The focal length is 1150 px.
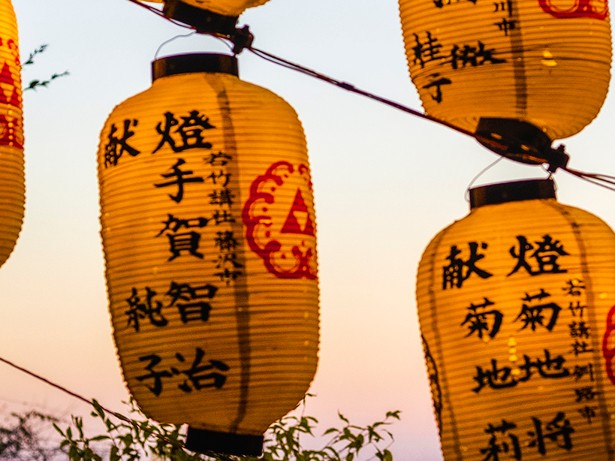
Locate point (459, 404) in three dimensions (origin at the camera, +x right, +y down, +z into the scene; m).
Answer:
(0.46, 0.53, 3.46)

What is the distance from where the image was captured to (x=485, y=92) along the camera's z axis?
3615 mm

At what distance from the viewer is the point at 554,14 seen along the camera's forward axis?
359cm

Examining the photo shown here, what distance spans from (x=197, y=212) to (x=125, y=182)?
0.27 m

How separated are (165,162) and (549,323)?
125cm

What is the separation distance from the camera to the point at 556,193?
11.9 feet

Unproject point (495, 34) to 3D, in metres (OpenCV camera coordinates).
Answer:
(0.59, -0.61, 3.59)

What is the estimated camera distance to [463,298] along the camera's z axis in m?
3.52

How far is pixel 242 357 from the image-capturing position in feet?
11.2

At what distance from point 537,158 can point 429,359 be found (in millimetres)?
728

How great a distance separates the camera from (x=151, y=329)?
3.49m

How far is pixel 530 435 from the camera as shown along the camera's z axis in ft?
10.9

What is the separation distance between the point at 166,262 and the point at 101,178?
402 mm

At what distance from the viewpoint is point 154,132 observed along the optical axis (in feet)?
11.8

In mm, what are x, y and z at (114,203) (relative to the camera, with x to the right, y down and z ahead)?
(-581, -78, 3620)

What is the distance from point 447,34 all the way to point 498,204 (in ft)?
1.86

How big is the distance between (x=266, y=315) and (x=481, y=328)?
2.14 ft

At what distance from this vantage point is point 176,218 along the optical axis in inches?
138
